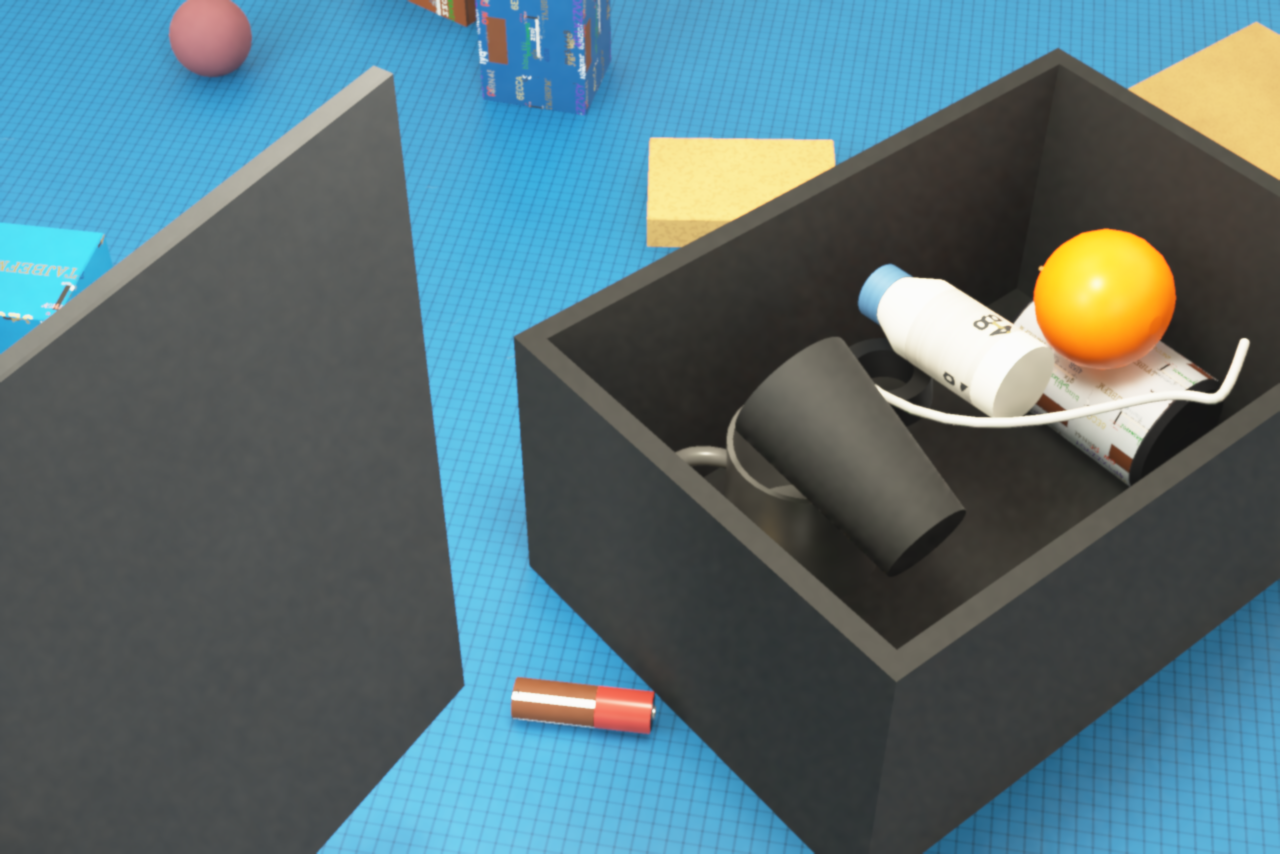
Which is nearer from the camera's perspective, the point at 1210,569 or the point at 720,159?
the point at 1210,569

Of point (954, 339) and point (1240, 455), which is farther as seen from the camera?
point (954, 339)

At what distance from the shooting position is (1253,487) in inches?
34.95

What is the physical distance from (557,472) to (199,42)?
20.99 inches

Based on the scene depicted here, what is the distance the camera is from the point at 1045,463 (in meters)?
1.06

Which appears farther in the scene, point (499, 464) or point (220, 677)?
point (499, 464)

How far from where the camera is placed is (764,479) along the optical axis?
1.03 meters

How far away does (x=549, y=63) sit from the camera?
1.27m

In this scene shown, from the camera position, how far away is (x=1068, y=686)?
88.1 centimetres

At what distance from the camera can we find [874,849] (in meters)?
0.84

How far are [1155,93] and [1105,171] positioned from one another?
0.24 meters

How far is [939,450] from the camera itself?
3.487ft

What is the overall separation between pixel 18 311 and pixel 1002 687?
0.50 m

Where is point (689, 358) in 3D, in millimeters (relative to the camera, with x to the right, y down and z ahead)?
(26, -36, 972)

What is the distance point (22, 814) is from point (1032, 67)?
696 millimetres

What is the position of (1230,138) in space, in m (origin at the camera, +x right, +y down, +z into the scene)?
(0.389, -0.190, 1.226)

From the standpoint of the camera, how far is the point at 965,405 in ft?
3.57
